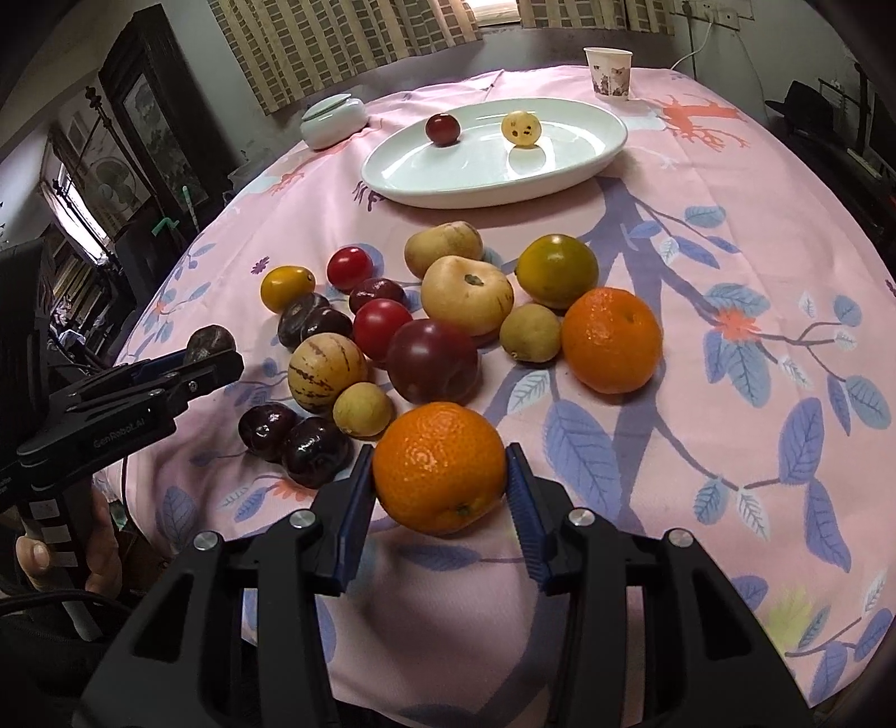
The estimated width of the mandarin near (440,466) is 4cm.
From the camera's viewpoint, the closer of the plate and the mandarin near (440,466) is the mandarin.
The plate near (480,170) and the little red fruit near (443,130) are 10cm apart.
